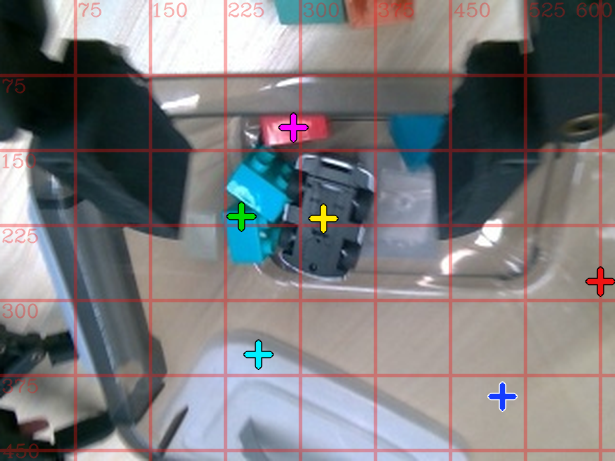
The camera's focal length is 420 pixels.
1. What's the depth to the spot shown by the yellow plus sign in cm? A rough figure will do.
22 cm
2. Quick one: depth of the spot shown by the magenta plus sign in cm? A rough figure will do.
20 cm
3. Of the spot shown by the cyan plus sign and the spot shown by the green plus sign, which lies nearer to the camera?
the spot shown by the green plus sign
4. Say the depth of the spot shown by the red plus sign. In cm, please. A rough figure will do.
21 cm
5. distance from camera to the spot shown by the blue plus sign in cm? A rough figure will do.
31 cm
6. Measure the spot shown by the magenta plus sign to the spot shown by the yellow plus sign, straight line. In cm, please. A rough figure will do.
5 cm
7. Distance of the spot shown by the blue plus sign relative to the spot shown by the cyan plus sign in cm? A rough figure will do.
19 cm
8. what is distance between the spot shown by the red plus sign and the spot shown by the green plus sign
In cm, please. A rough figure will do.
20 cm
